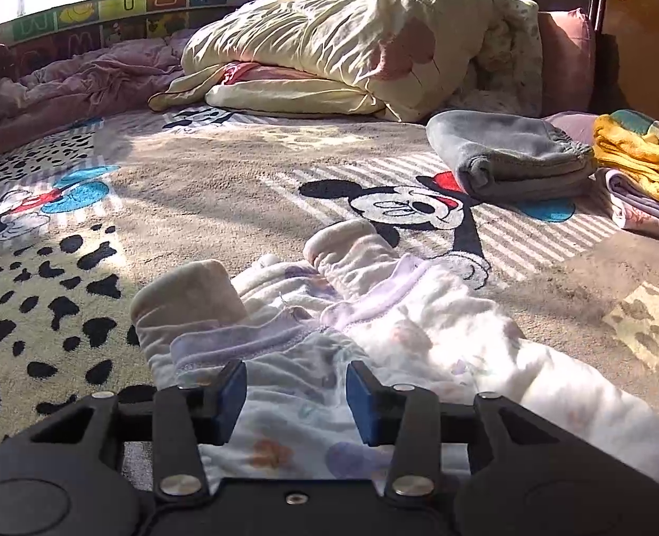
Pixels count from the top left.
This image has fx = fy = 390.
Pixel <274, 374> is at a depth of 169 mm.
Pixel <412, 165> is at a depth of 521 mm.
Pixel <556, 172> is at a depth of 448 mm.
Pixel <148, 111> is at a depth of 899 mm.
Pixel <246, 320> is at a depth of 227 mm.
Pixel <274, 488> is at a depth of 59 mm.
The distance between the lens and pixel <222, 335> is 193 mm.
The 3D distance between pixel <274, 488> and pixel <148, 111> comes to 1060 mm.
